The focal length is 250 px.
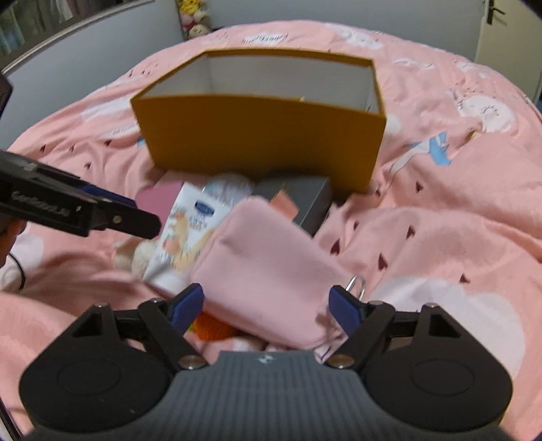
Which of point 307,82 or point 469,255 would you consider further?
point 307,82

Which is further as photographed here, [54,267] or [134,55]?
[134,55]

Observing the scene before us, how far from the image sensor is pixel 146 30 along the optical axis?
1.379m

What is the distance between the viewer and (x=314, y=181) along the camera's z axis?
25.1cm

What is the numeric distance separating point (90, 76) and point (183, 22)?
1.085 m

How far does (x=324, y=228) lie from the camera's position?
0.235 m

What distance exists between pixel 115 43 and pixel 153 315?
201.4 cm

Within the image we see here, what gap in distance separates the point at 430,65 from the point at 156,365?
39.29 inches

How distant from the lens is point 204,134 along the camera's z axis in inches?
10.93

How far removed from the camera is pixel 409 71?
54.3 centimetres

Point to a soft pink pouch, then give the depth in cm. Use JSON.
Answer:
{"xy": [268, 265], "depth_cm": 15.7}

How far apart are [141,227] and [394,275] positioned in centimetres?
19.2

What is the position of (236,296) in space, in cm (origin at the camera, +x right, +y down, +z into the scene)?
(-1.8, 4.0, 14.7)

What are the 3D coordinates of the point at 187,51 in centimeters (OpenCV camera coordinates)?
(-30.8, -69.1, 77.5)

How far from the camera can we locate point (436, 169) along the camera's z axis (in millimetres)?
244

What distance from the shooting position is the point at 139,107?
26.6cm

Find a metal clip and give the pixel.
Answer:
[356, 283]

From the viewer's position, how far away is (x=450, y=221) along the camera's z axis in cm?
17.4

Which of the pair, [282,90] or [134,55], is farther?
[134,55]
